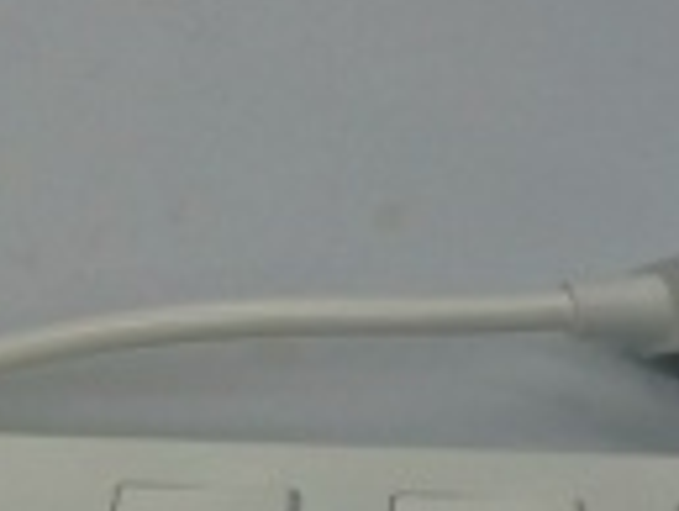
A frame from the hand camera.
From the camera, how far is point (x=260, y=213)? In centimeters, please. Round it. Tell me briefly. 26cm or so.
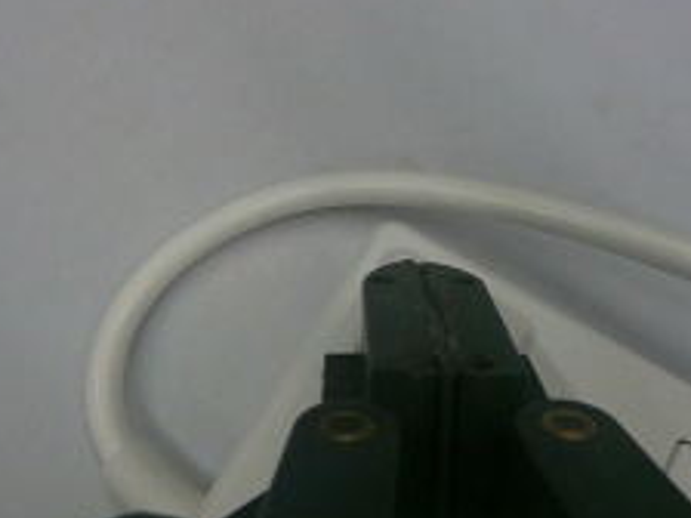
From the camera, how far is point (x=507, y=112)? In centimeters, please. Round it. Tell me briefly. 15cm or so.
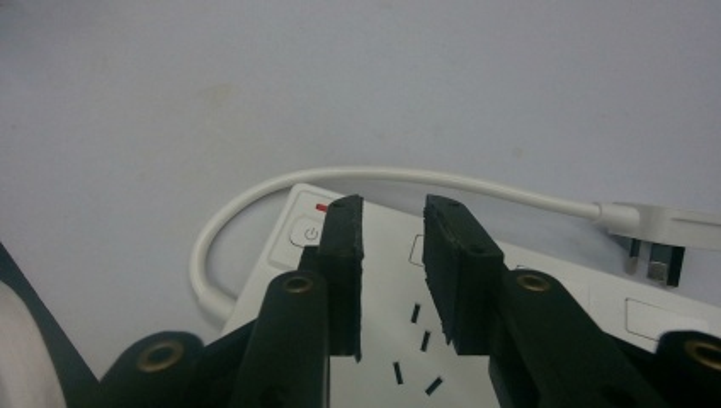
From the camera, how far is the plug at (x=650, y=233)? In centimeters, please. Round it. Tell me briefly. 16cm or so.
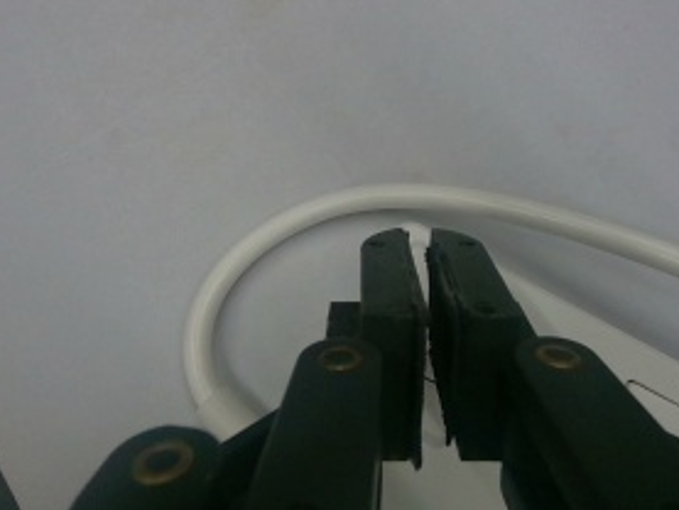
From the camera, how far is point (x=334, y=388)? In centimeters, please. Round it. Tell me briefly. 7cm or so.
